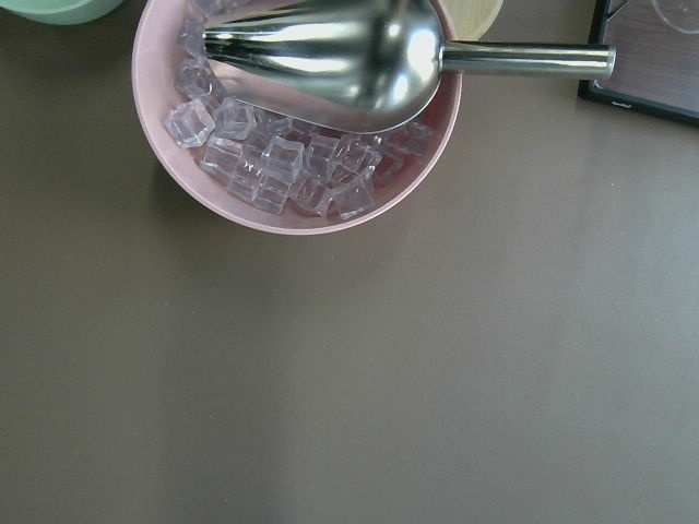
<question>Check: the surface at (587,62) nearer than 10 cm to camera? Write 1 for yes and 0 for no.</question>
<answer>0</answer>
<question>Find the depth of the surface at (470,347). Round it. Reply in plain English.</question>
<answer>The depth is 40 cm.</answer>
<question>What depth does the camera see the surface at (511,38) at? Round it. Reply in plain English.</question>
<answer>41 cm from the camera.</answer>
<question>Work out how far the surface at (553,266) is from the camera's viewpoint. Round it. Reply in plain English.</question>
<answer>Looks like 40 cm.</answer>
